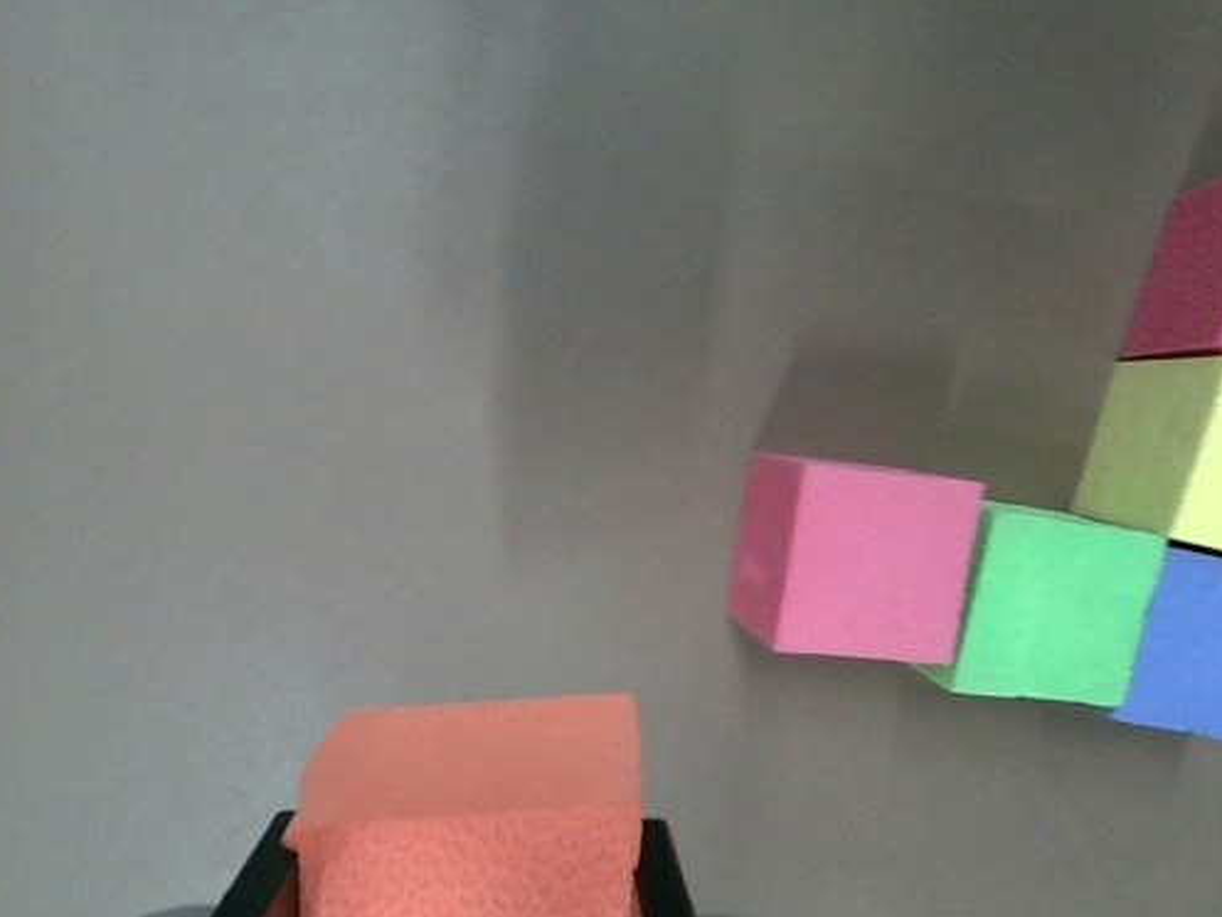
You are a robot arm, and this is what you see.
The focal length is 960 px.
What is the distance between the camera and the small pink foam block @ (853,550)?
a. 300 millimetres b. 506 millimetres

a. 300 millimetres

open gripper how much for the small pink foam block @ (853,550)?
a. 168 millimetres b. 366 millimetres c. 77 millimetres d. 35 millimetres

c. 77 millimetres

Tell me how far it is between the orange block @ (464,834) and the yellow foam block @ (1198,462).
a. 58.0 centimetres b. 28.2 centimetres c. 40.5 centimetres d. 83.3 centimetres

b. 28.2 centimetres

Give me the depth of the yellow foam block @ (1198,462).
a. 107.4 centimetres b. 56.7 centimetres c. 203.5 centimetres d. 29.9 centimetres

d. 29.9 centimetres

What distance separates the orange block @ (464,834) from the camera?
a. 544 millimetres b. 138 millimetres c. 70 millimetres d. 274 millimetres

b. 138 millimetres

